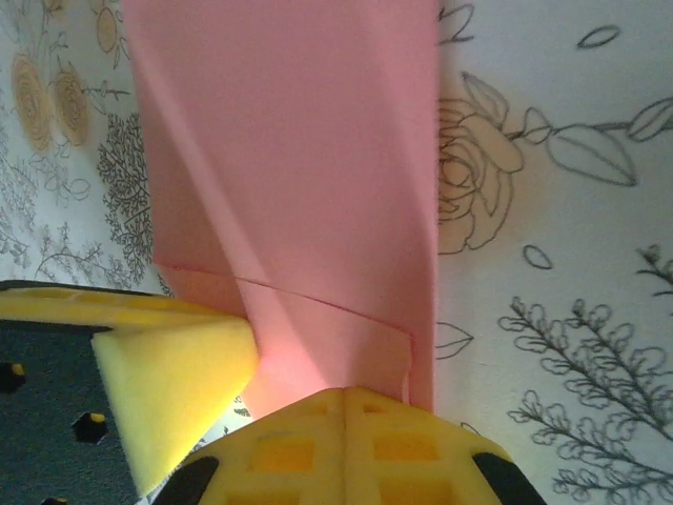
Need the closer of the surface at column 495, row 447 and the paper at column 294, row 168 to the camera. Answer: the surface at column 495, row 447
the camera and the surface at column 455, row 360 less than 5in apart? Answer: yes
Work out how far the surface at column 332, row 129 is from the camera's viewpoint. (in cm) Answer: 7.8cm
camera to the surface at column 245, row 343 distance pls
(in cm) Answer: 10.6cm
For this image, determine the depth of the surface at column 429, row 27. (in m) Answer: 0.063m
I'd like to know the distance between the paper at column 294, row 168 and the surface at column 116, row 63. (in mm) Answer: 80mm
